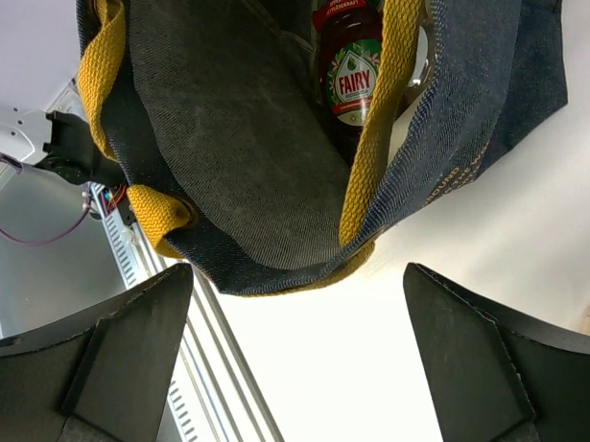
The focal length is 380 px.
I need the actual distance from pixel (451, 314) to pixel (328, 19), not the on-screen one.
Answer:
36.7 centimeters or so.
Could you estimate how far pixel (164, 119) is from the camera?
Answer:
Maybe 23.6 centimeters.
How far away from the viewer does pixel (524, 412) sit?
Answer:
6.8 centimeters from the camera.
How far does pixel (328, 19) lie from the point of view of this shot?
Answer:
About 38.6 centimeters.
Along the viewing direction, how far away is pixel (364, 300)?
Answer:
Depth: 42.5 centimeters.
